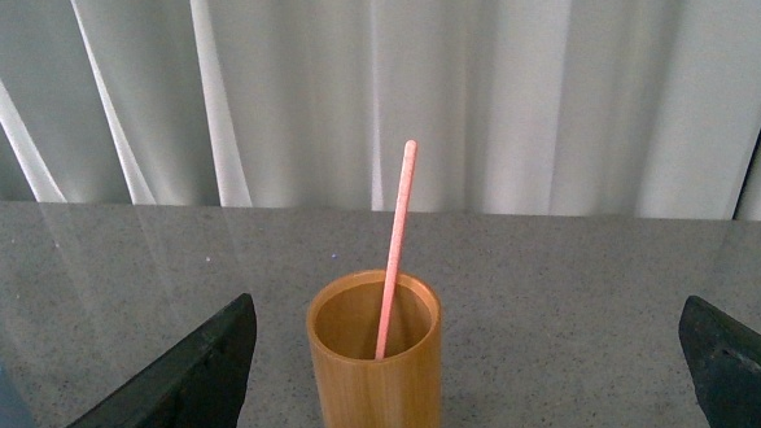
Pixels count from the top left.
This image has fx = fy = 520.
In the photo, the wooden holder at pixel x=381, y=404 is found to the left of the gripper.
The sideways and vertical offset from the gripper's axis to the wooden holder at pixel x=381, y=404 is 0.028 m left and 0.184 m down.
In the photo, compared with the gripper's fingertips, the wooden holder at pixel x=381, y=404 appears lower.
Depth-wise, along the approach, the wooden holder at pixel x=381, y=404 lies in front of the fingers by 0.120 m.
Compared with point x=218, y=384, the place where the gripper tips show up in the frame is higher.
